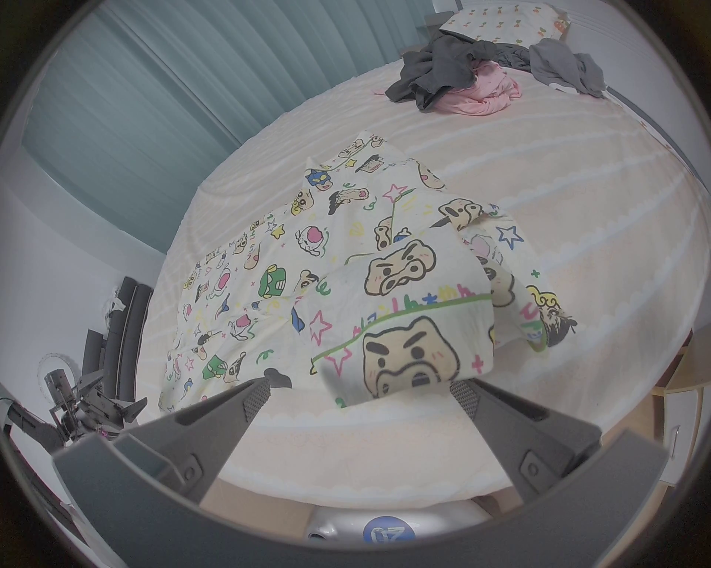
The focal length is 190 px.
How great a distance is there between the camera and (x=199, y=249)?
44.4 centimetres

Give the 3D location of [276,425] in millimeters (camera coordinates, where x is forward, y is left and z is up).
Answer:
(165, 83, -149)

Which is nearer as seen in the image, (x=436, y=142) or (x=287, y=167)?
(x=436, y=142)

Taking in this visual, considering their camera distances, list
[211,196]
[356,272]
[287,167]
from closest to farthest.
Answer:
[356,272]
[287,167]
[211,196]

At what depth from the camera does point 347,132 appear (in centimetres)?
36.0

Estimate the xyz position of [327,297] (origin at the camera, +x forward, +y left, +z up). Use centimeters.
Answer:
(15.3, 2.2, -1.0)

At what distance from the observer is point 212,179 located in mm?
853

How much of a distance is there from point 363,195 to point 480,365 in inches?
8.75

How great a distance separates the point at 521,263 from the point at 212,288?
457mm

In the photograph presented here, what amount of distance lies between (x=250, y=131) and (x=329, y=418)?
1687 millimetres

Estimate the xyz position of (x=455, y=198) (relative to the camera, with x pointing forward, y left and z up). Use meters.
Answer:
(0.161, -0.096, 0.083)

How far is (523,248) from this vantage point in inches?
5.38

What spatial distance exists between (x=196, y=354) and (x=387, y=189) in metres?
0.378

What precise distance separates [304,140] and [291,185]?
226mm

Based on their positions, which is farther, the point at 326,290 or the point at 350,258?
the point at 350,258

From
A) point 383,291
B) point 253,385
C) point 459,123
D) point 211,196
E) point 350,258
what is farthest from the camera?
point 211,196

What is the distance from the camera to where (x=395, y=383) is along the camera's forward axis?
3.68 inches

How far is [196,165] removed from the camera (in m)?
1.101

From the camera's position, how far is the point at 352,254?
20.5 cm

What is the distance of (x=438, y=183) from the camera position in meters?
0.188

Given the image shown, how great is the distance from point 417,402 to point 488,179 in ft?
0.804

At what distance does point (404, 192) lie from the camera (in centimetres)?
19.1

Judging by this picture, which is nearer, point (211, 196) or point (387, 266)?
point (387, 266)
